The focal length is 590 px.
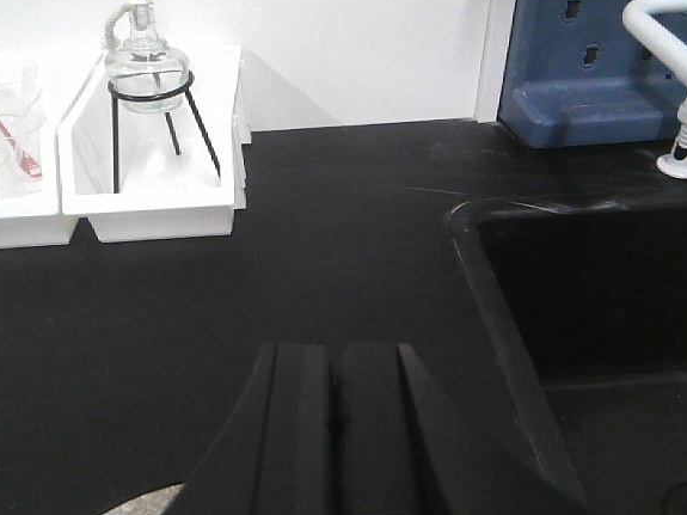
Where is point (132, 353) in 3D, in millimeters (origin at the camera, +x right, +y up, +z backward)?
(-168, -76, -476)

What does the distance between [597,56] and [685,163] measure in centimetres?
15.8

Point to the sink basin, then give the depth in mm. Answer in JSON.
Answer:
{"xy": [601, 288], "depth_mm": 667}

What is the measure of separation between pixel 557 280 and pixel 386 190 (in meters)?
0.211

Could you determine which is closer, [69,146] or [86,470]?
[86,470]

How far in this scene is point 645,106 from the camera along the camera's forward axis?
666mm

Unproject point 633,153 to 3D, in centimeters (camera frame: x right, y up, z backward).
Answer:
(32.6, 11.7, -67.1)

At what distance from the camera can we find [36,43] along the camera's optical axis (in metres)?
0.657

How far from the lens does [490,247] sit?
61.5 centimetres

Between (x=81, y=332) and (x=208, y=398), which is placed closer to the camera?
(x=208, y=398)

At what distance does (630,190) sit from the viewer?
2.052 feet

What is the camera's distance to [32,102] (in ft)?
2.157

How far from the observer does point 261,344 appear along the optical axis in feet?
1.575

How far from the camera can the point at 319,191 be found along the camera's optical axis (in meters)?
0.642

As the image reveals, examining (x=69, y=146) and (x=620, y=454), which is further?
(x=620, y=454)

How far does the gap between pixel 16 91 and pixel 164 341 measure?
38.3 cm

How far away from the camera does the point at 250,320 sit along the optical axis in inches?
19.66

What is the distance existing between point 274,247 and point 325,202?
0.088 metres
